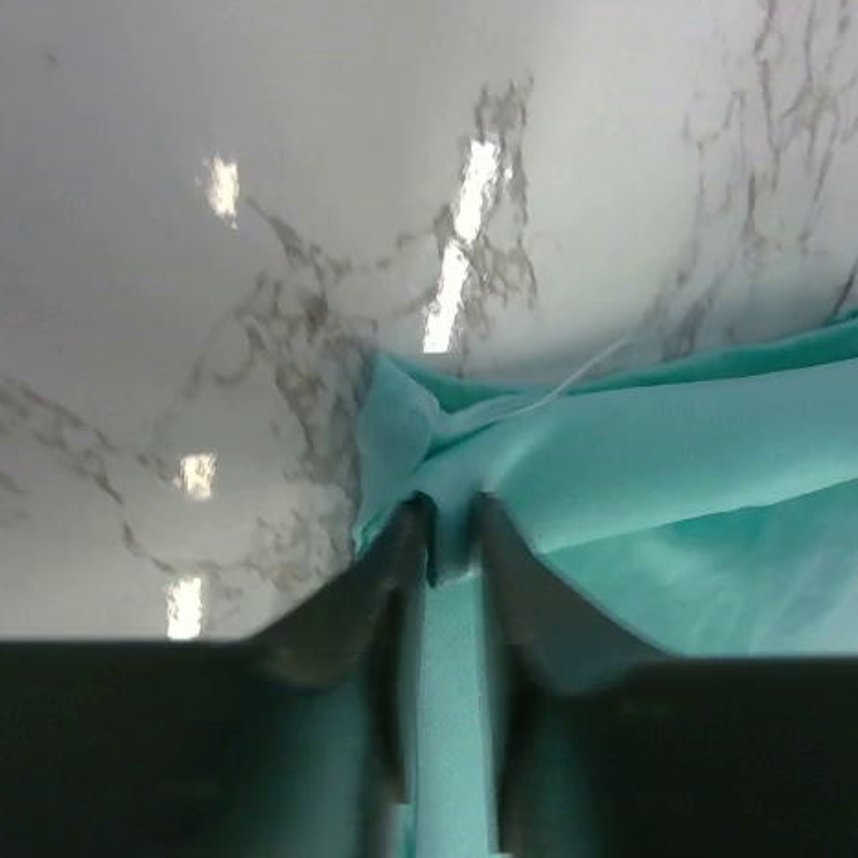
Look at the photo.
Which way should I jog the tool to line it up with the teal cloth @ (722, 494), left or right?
Right, as far as I can tell.
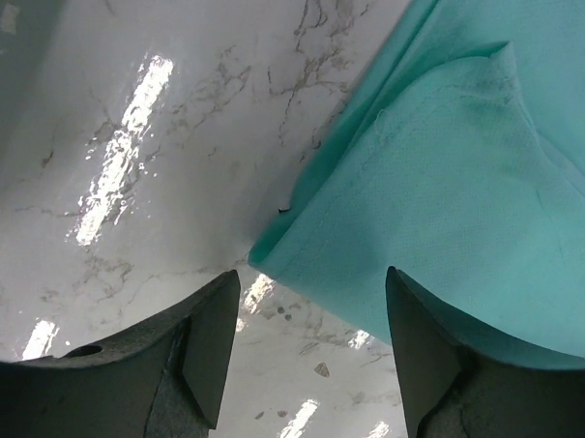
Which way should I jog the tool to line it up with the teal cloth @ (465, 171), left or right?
Right, as far as I can tell.
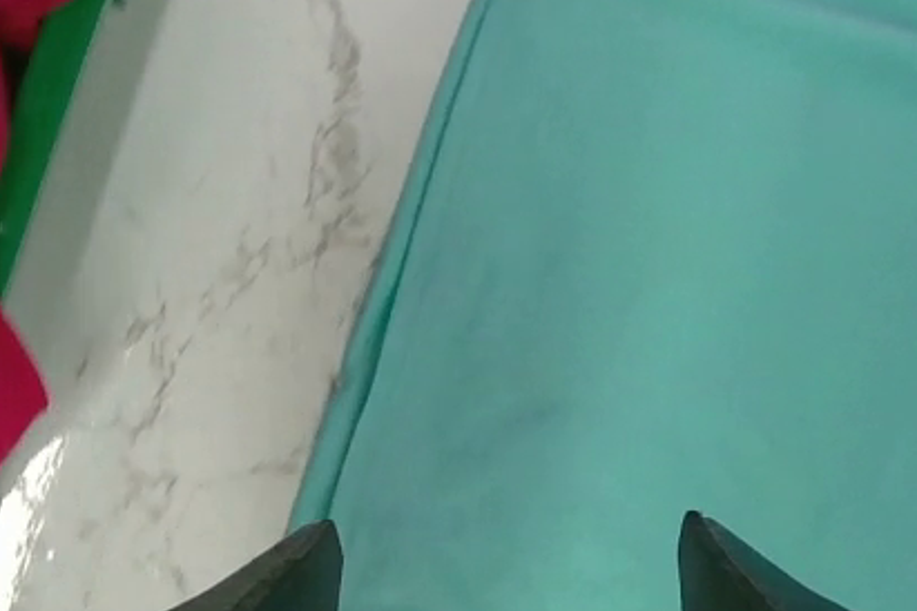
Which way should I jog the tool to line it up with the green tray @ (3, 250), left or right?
Left, as far as I can tell.
